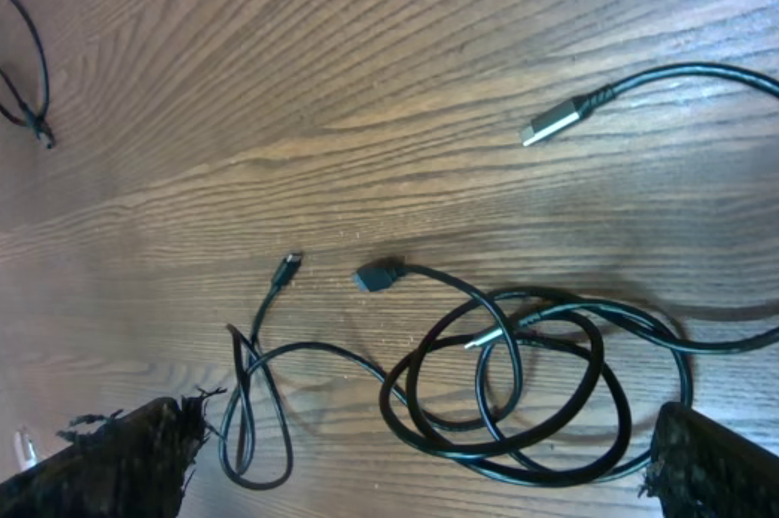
**lateral delta fingertips to the silver connector near (562,116)
I need it in inches. Roughly is fine. Say it as you would aloud.**
right: two inches

**Quick check: fingertips to the silver connector near (562,116), along the approach axis, how far, in inches? Roughly is fine. Say it as you would aloud.**
six inches

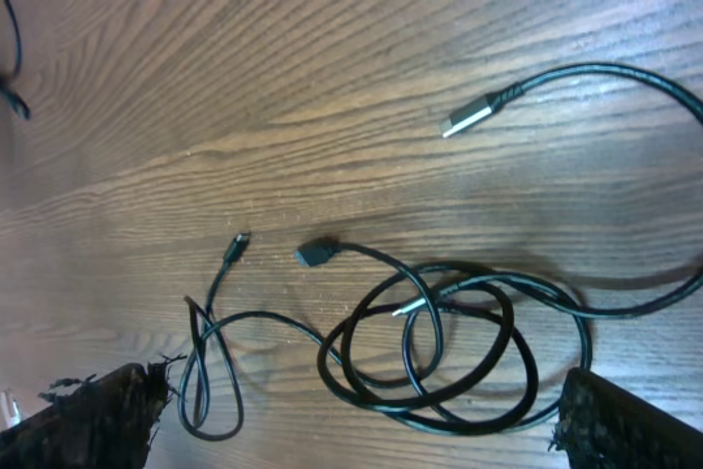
**lateral delta fingertips to the silver connector near (478,110)
I need it in inches. Roughly is fine. Say it as you would aloud.**
right: two inches

**Quick check: fingertips to the silver connector near (478,110), along the approach axis, how far, in inches? Roughly is fine. Say it as you would aloud.**
six inches

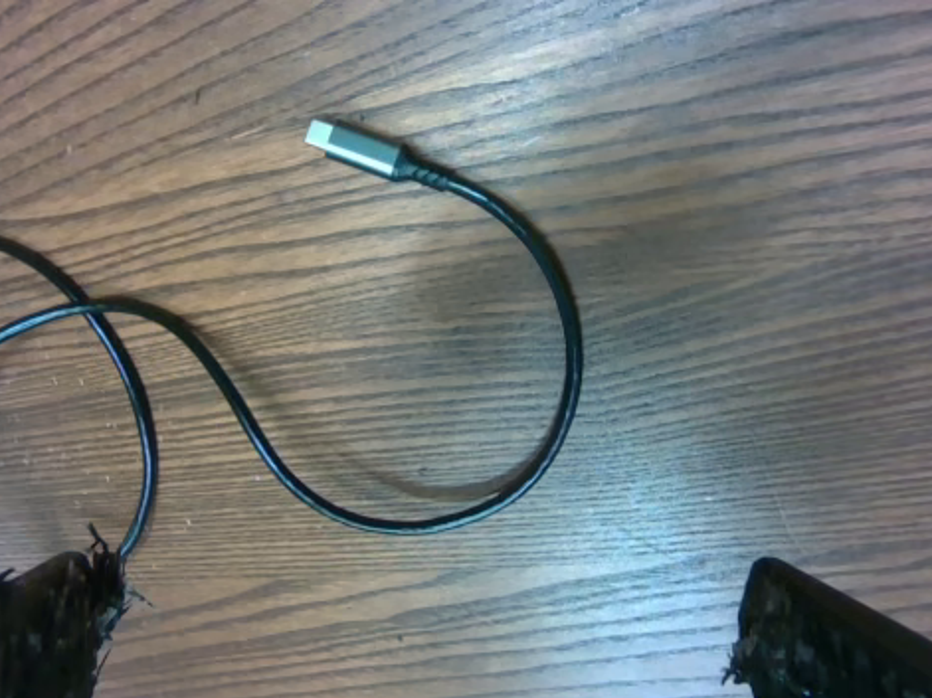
**lateral delta fingertips to the silver connector near (343,141)
I need it in inches. Roughly is fine. Say it as you would aloud.**
left: one inch

**Quick check: fingertips to the silver connector near (343,141), along the approach axis, how far, in inches? Roughly is fine. Say it as you would aloud.**
five inches

